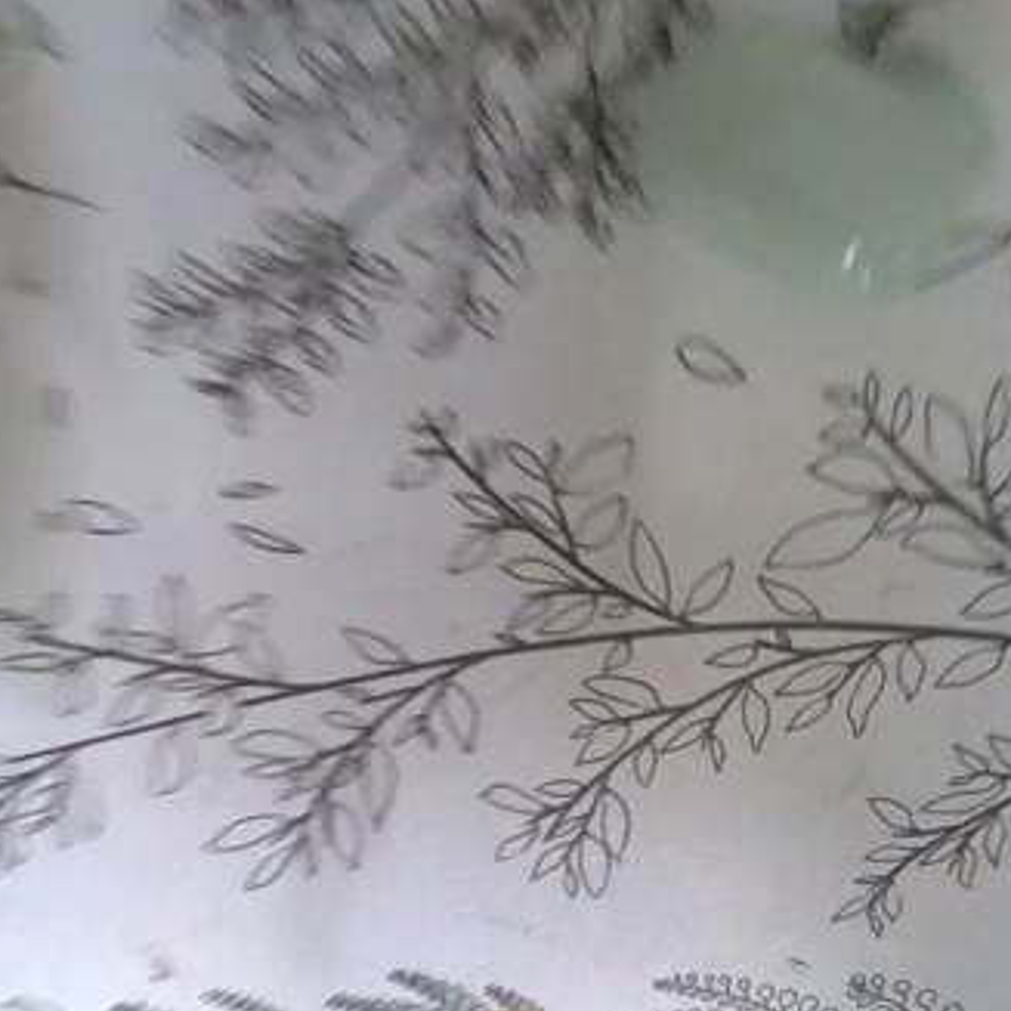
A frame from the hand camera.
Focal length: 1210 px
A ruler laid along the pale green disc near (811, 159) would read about 0.9in.
